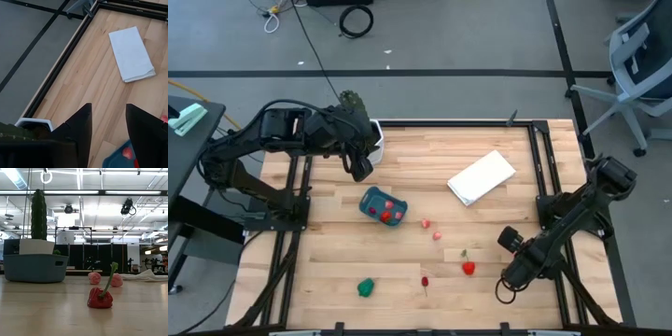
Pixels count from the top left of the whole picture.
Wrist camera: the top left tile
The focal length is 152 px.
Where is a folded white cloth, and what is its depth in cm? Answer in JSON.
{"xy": [131, 53], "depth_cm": 56.7}
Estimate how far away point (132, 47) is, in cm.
57.9
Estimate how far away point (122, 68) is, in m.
0.543
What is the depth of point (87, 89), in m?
0.531
